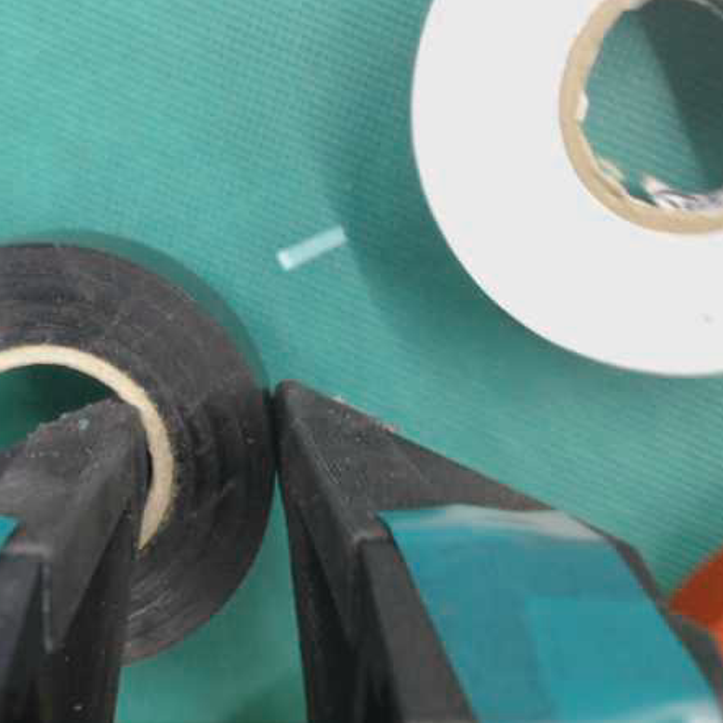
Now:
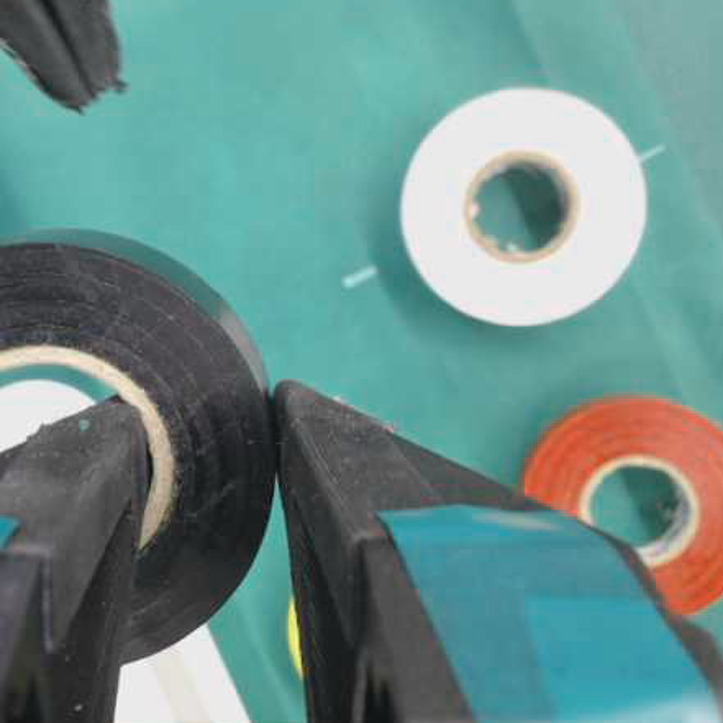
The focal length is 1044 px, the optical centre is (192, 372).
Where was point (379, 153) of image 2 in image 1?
out of view
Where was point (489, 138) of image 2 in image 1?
out of view
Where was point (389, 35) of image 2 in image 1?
out of view
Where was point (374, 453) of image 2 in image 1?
on the gripper
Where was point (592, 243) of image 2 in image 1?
out of view
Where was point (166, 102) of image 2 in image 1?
out of view
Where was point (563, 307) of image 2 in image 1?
out of view
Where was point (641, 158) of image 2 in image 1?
out of view
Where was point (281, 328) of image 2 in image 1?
hidden
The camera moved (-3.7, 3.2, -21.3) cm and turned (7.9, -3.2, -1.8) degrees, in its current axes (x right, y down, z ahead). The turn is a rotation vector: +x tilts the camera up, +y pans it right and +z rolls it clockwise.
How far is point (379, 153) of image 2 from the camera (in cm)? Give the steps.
In image 1: out of view, so can't triangulate
Estimated depth ≈ 38.1 cm
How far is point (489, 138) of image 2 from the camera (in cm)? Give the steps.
In image 1: out of view, so can't triangulate
Estimated depth ≈ 35.5 cm
